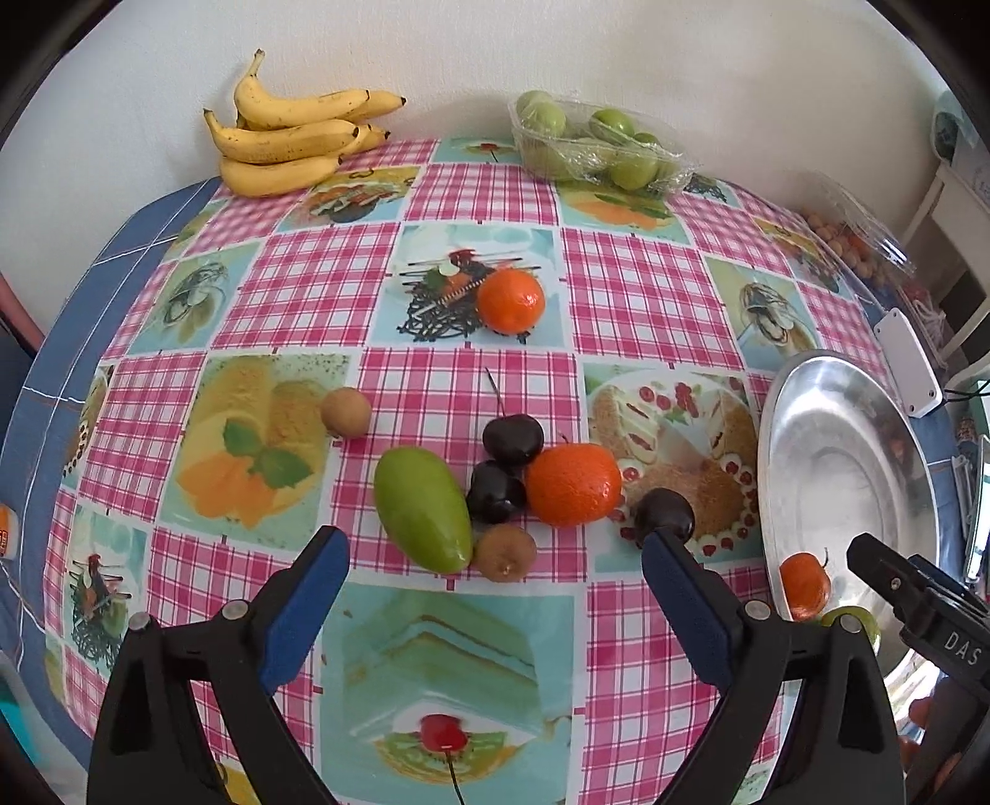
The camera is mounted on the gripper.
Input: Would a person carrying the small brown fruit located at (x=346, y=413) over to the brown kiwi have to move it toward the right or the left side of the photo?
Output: right
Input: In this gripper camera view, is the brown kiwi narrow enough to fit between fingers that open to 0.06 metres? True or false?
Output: true
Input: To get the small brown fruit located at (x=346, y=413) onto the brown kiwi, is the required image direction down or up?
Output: down
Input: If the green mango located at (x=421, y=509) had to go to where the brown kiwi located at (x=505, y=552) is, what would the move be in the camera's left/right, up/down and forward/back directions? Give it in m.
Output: right: 0.032, then down: 0.018, then forward: 0.003
